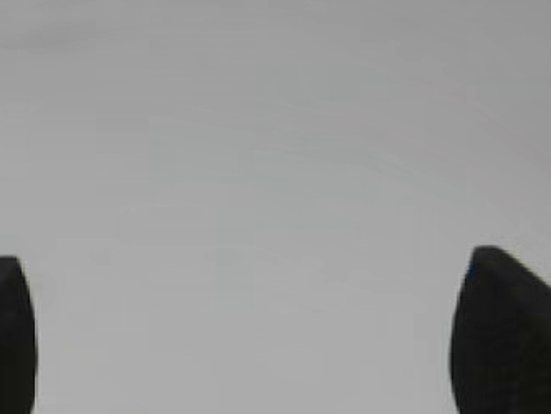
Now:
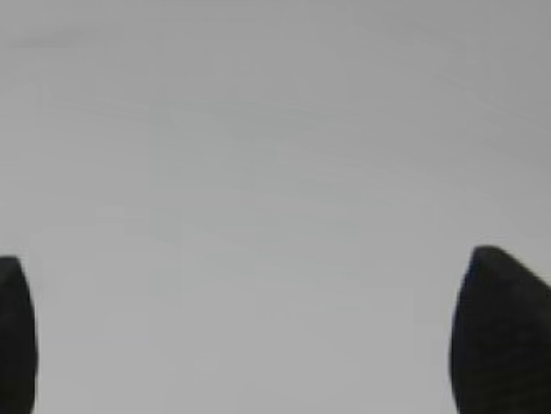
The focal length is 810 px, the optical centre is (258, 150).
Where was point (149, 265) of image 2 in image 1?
[148, 267]
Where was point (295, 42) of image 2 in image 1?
[294, 42]
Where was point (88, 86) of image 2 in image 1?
[86, 87]
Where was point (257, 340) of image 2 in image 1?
[256, 341]
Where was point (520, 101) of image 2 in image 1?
[519, 102]
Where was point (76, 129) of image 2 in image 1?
[75, 130]
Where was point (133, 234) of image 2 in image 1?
[131, 235]
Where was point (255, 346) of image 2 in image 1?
[254, 348]
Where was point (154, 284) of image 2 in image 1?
[153, 285]
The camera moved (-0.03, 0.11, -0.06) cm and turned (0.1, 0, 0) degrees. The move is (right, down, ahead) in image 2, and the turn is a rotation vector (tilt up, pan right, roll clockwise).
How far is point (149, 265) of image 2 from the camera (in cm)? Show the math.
Match in image 1: (148, 267)
Lens distortion: small
Without the rotation = (148, 267) rotated by (-0.1, 0, 0) degrees = (148, 268)
Disparity in y = 268 − 265 = 3 px, too small to triangulate
Depth by eye ≈ 35.2 cm
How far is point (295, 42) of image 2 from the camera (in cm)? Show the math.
Match in image 1: (294, 42)
Lens distortion: small
Without the rotation = (294, 42) rotated by (-0.1, 0, 0) degrees = (294, 43)
Disparity in x = 294 − 295 = -1 px, too small to triangulate
Depth by eye ≈ 44.0 cm
